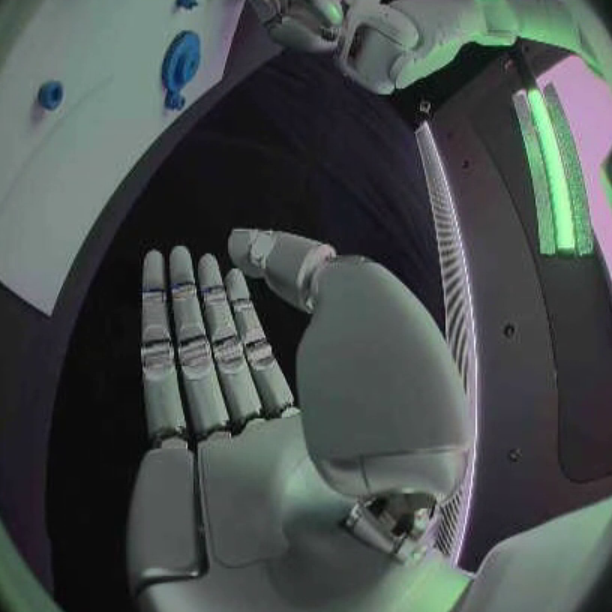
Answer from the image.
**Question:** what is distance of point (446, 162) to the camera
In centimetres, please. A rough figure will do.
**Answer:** roughly 174 cm

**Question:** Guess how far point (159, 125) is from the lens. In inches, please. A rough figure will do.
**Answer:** roughly 7 in

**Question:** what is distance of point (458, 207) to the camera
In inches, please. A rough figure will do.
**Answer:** roughly 62 in

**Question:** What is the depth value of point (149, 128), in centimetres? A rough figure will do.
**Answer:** roughly 16 cm

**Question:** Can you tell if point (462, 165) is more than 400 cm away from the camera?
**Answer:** no

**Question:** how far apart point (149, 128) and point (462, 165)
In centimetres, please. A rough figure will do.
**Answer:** roughly 250 cm

